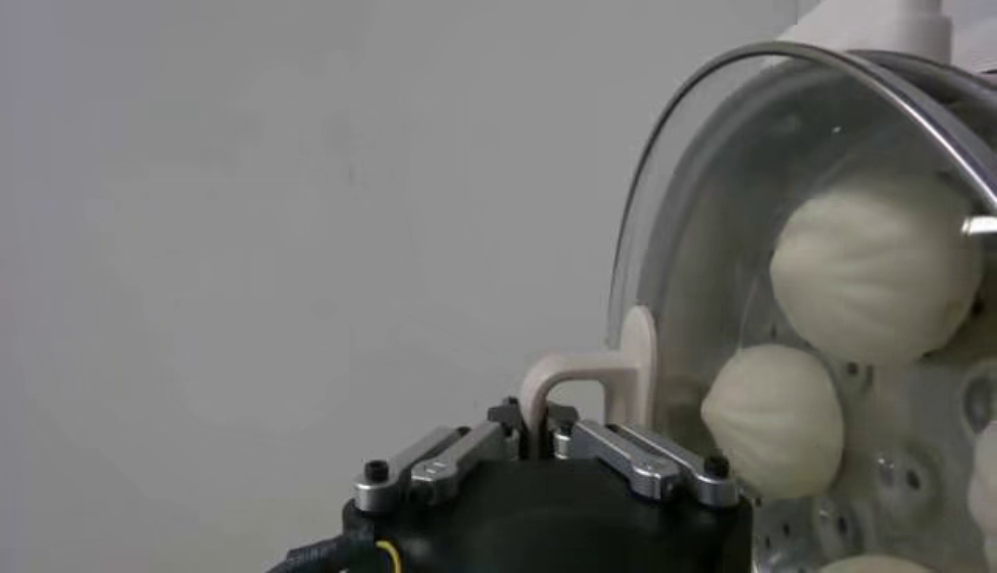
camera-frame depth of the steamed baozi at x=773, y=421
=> 9.3 in
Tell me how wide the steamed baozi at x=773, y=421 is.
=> 2.4 in
